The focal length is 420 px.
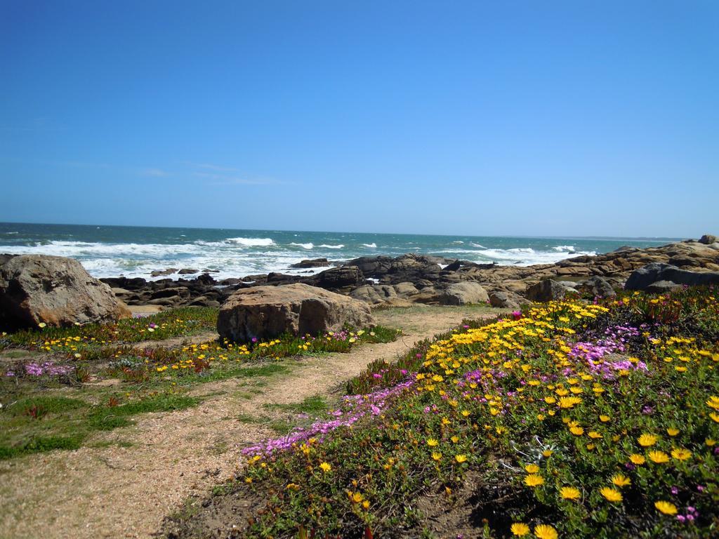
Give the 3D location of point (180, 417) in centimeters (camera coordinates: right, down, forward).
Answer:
(-255, 212, 605)

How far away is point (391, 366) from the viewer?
25.2 feet

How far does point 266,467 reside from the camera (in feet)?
14.4

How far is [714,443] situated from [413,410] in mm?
2627

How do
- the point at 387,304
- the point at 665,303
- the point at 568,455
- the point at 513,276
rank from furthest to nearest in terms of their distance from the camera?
1. the point at 513,276
2. the point at 387,304
3. the point at 665,303
4. the point at 568,455

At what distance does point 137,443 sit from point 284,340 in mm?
5475

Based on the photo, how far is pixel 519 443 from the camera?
362cm

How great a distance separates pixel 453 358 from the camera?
6207mm

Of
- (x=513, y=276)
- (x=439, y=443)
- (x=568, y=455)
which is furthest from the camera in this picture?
(x=513, y=276)

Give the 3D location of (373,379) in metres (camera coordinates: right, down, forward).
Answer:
(0.24, 1.85, 7.13)

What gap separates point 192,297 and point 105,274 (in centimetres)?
1513

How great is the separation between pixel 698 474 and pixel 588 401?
1.26 m

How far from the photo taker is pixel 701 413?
10.2ft

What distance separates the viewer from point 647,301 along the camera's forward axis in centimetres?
722

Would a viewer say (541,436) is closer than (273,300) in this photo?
Yes

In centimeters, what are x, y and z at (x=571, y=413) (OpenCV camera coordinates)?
(180, 122, 359)

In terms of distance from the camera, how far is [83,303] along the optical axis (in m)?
12.7

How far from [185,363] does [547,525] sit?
779 cm

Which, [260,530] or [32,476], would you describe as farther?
[32,476]

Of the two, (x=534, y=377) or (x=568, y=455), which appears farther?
(x=534, y=377)

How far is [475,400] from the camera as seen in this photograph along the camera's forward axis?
4.43 m

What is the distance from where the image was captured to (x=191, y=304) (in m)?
23.8

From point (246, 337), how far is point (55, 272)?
6.27m
